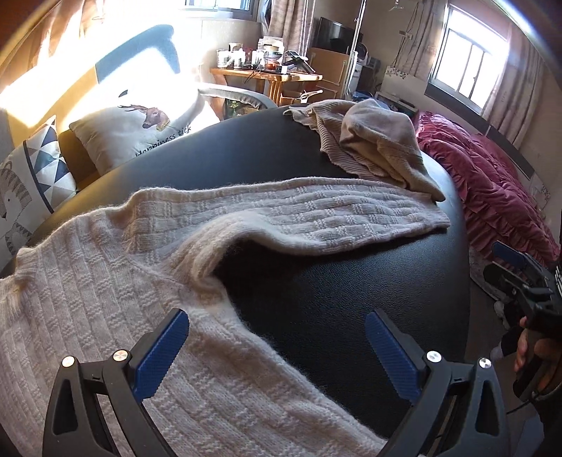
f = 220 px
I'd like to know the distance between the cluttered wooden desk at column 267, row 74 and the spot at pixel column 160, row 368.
It's about 1.200 meters.
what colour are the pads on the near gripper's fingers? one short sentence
The pads are blue.
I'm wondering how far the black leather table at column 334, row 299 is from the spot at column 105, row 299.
I get 0.201 meters.
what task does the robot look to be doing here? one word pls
Folding
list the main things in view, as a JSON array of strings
["knitted cloth", "black surface", "patterned cushions", "wooden desk", "chair", "red bedding", "curtains", "window", "gripper fingers"]
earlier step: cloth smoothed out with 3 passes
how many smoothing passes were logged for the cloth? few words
3 passes
